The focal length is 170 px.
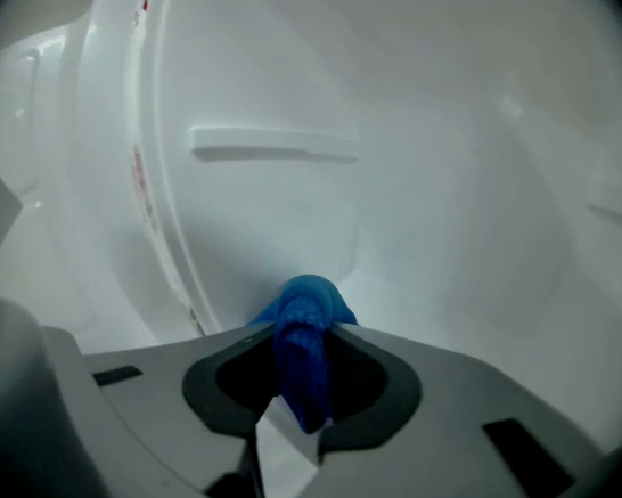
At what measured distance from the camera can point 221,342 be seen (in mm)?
74

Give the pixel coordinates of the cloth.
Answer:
[305, 309]

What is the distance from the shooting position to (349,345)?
8.0cm

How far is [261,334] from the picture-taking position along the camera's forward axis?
0.285ft

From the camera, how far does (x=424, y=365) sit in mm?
56

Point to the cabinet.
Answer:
[422, 164]

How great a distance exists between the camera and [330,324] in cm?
10.0

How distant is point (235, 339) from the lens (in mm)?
79

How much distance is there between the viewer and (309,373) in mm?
86

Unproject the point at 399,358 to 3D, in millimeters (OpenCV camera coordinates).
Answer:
(39, 48, 65)

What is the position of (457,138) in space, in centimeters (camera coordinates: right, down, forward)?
(10.7, -7.8, 8.8)

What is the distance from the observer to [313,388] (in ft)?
0.28
